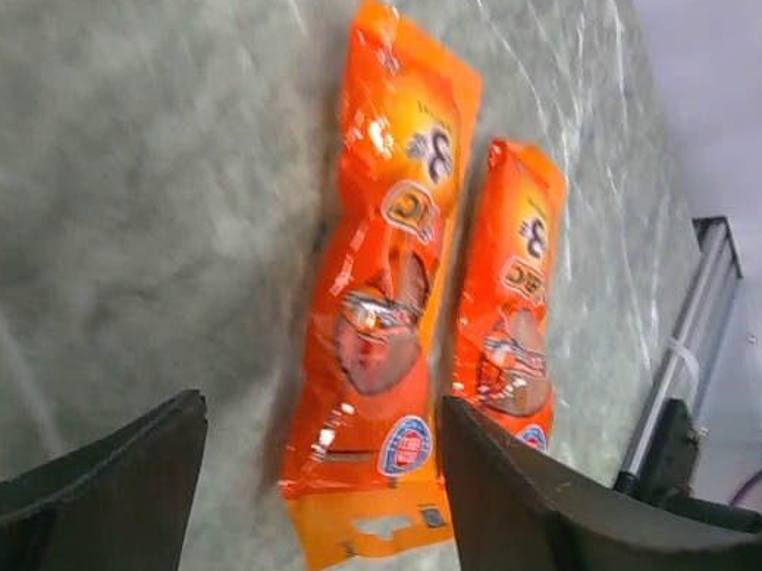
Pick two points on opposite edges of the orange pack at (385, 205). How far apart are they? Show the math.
Real span ≈ 17.5 cm
Opposite edges: (363, 555), (398, 16)
Apparent span = √((398 - 363)² + (555 - 16)²) = 540 px
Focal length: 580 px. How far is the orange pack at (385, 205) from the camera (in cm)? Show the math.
Depth = focal length · real span / apparent span = 580 · 17.5 / 540 = 18.8 cm
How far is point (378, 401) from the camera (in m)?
0.19
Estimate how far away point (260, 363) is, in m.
0.19
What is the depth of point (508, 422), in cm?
24.1
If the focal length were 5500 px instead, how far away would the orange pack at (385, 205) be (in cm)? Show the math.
Depth = focal length · real span / apparent span = 5500 · 17.5 / 540 = 178.2 cm
